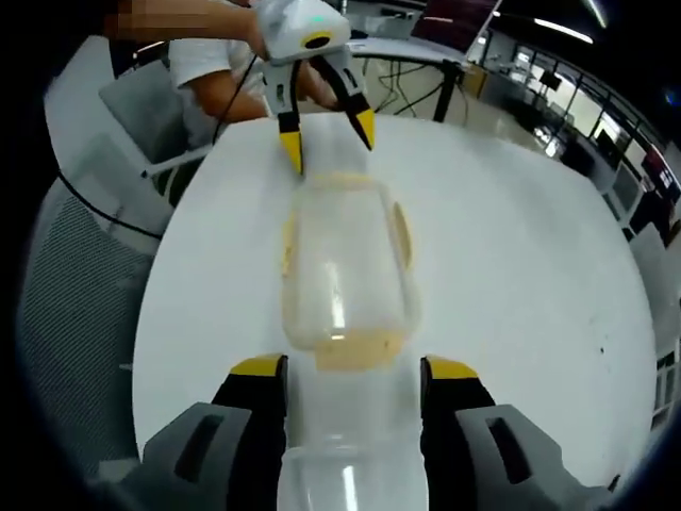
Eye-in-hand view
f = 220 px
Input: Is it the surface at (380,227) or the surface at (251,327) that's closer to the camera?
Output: the surface at (251,327)
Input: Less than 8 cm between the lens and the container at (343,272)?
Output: no
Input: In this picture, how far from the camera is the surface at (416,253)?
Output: about 20.7 cm
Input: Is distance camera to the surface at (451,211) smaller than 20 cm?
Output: no
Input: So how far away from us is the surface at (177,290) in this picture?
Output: about 17.3 cm
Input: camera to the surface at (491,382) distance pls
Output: about 14.3 cm
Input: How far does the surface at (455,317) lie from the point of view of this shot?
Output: about 17.5 cm
